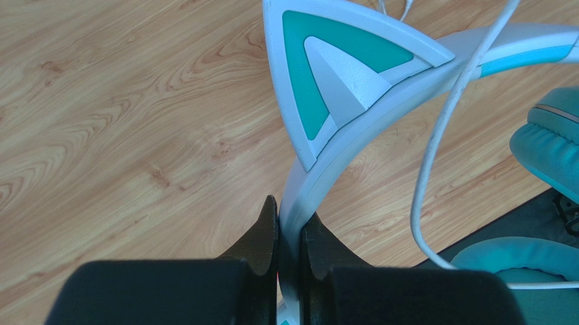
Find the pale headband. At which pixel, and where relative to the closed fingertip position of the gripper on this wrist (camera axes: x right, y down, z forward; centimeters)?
[353,128], offset (1.9, -3.0, -6.1)

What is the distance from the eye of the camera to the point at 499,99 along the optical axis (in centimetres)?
38.0

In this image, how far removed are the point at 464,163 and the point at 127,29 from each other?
0.46 meters

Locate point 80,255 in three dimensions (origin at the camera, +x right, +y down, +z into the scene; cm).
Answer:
(-28.2, 12.0, 38.5)

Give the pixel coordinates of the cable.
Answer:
[442, 128]

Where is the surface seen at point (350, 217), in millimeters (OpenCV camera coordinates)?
(77, 70, 393)

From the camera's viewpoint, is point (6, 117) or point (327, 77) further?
point (6, 117)

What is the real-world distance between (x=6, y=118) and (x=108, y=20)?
0.579 feet

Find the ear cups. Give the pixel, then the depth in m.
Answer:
(550, 149), 0.109 m

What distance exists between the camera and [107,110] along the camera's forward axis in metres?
0.36

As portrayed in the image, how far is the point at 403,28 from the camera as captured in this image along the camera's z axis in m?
0.08

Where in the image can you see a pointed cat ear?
(326, 74)

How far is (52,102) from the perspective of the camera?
1.170 feet

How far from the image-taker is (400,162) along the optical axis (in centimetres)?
38.6

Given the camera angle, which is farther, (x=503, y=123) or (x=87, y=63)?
(x=503, y=123)

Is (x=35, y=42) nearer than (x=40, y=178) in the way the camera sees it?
Yes

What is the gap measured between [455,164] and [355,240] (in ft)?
0.55

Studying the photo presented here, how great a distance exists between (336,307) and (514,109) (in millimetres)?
461

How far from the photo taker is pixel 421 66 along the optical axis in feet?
0.27

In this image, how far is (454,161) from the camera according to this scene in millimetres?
388

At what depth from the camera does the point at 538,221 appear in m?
0.40
